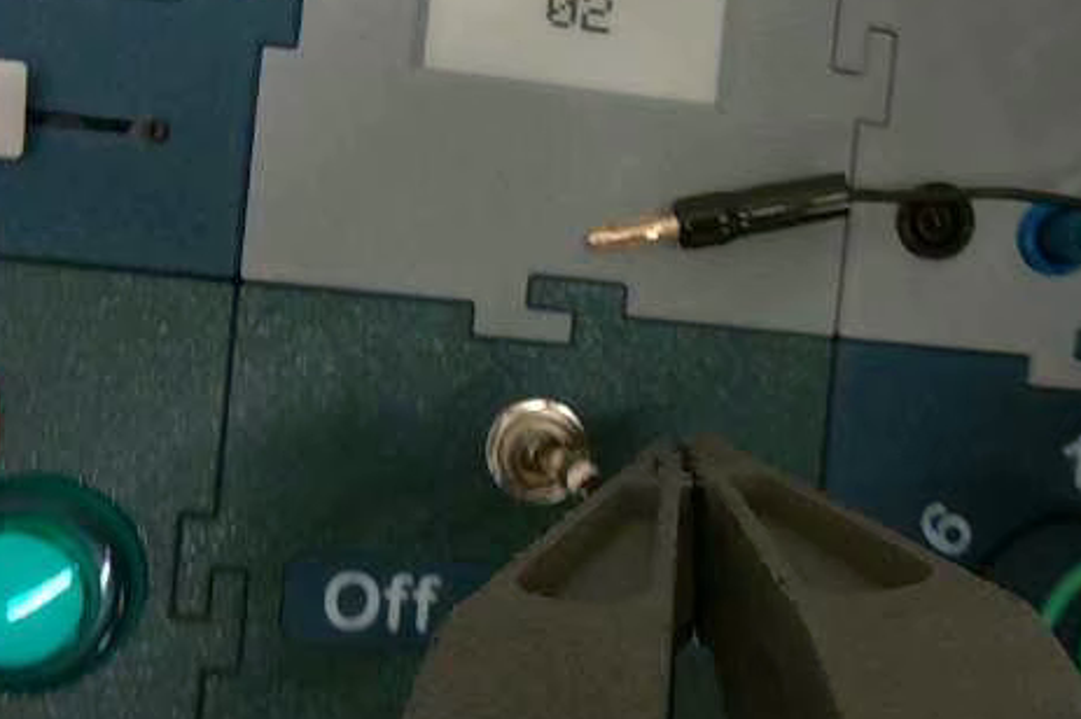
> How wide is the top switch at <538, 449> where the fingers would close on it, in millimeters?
18 mm or so.
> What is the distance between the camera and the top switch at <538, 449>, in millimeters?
It's 174 mm away.
